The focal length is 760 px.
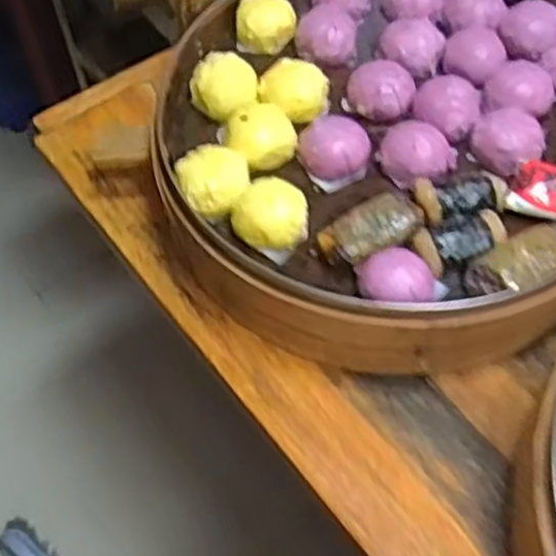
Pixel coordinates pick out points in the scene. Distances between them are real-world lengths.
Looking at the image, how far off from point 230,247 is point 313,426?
0.190 metres

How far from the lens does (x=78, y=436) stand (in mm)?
1800

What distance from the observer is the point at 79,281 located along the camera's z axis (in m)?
2.043

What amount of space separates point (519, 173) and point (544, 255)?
0.104 metres

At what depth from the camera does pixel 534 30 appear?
86.6cm

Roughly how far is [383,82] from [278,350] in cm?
30.7

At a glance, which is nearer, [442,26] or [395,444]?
[395,444]

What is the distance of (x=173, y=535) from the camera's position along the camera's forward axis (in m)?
1.626

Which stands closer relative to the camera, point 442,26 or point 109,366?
point 442,26

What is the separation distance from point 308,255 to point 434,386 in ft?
0.580

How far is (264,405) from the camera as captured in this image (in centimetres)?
72.3

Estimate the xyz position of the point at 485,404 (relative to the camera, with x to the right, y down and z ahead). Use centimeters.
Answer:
(19.8, 12.2, 71.8)

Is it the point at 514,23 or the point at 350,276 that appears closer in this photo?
the point at 350,276

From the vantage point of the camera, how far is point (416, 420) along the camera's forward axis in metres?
0.716

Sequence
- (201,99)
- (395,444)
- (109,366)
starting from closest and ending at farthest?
(395,444)
(201,99)
(109,366)

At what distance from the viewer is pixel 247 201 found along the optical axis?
28.96 inches

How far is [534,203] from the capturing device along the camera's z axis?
2.416ft

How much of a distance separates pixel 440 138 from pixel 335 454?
1.112ft

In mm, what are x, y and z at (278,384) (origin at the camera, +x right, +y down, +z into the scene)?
(0, 103, 729)

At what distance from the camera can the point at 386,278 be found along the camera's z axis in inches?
26.78

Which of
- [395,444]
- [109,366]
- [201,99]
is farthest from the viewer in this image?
[109,366]

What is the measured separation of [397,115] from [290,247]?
0.206m

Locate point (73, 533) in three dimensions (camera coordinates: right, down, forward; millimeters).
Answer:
(-444, 559, 1632)
